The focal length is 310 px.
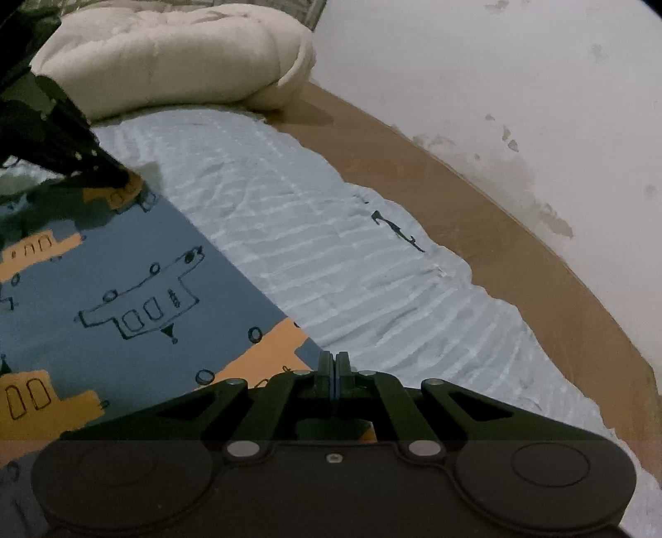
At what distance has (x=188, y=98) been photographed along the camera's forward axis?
441 mm

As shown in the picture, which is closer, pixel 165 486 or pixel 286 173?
pixel 165 486

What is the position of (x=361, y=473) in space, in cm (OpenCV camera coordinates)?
(0.5, 3.4, 4.8)

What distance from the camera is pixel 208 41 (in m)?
0.379

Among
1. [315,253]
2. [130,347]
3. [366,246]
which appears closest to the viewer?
[130,347]

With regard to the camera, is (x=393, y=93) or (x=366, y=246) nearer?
(x=366, y=246)

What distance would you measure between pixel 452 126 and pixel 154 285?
110.1 centimetres

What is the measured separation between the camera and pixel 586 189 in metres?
0.682

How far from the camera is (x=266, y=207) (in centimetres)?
28.1

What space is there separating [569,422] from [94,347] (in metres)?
0.346

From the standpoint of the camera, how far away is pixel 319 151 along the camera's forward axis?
61.1cm

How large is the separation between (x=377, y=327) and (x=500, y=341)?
0.412 feet

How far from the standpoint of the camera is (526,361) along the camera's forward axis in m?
0.235

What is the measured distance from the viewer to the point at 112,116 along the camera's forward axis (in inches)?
13.61

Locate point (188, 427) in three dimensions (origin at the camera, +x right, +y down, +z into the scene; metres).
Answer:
(-0.034, 0.033, 0.060)

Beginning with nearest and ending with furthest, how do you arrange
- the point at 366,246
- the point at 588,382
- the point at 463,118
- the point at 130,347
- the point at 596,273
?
the point at 130,347 → the point at 366,246 → the point at 588,382 → the point at 596,273 → the point at 463,118

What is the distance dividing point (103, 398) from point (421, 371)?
0.192 meters

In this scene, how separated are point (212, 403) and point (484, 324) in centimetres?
25.3

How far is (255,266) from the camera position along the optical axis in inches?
8.76

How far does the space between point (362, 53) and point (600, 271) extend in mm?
1267

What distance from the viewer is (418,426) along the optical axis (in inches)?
2.56

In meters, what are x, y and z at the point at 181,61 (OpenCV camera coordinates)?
(-0.250, -0.363, 0.361)

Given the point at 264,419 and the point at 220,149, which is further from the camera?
the point at 220,149
